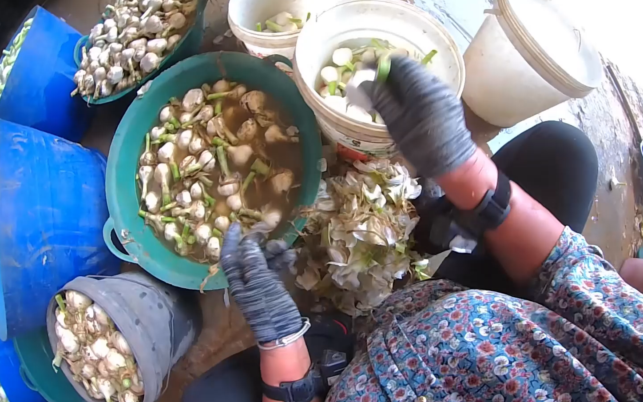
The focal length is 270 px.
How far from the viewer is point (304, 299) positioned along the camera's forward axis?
26.64 inches

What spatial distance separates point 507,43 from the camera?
0.394m

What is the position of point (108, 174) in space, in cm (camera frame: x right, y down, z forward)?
(-53.6, -7.7, 53.0)

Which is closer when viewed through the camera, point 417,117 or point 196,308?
point 417,117

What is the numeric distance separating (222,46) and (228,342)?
0.897m

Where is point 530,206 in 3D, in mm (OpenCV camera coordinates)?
(224, 2, 232)

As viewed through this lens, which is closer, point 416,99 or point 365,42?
point 416,99

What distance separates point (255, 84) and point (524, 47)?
594 mm

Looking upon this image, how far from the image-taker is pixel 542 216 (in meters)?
0.227

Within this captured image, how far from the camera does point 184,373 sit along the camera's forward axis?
671 mm

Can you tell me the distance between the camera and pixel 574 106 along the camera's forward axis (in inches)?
25.98

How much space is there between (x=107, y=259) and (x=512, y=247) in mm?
907

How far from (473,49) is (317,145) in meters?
0.480

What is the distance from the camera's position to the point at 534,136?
0.946 ft

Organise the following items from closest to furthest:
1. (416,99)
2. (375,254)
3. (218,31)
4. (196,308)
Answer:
(416,99)
(375,254)
(196,308)
(218,31)

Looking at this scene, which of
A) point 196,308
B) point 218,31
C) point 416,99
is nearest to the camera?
point 416,99

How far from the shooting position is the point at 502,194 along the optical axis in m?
0.232

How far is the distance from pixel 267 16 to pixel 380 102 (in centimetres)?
56.2

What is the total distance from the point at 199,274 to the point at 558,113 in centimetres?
123.3

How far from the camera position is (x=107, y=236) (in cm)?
48.1

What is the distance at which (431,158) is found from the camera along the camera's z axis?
0.777ft

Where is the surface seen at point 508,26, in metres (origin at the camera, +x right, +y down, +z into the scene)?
(0.366, -0.360, 0.367)
